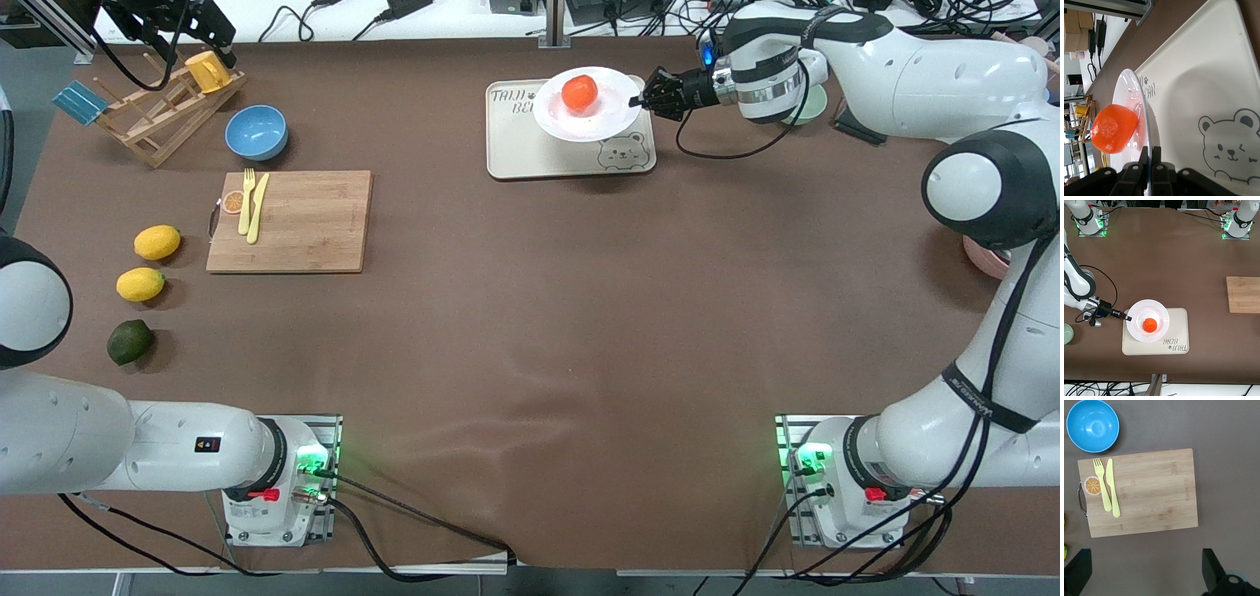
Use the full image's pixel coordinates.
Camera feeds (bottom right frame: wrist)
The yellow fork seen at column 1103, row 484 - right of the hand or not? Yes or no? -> no
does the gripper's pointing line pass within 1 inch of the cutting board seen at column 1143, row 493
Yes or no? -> no
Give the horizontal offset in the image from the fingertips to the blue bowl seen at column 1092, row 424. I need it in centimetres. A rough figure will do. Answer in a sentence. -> I need to move sideways to line up with the blue bowl seen at column 1092, row 424, and the move is 17 centimetres left.
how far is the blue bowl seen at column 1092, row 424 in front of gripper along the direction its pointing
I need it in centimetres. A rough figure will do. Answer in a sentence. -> Along the gripper's pointing direction, the blue bowl seen at column 1092, row 424 lies ahead of the fingertips by 37 centimetres.
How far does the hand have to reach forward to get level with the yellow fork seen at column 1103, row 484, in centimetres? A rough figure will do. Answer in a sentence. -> The gripper's remaining advance to be level with the yellow fork seen at column 1103, row 484 is 38 centimetres.
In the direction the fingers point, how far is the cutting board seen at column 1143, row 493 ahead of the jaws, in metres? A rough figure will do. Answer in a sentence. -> The axial distance from the jaws to the cutting board seen at column 1143, row 493 is 0.39 metres.
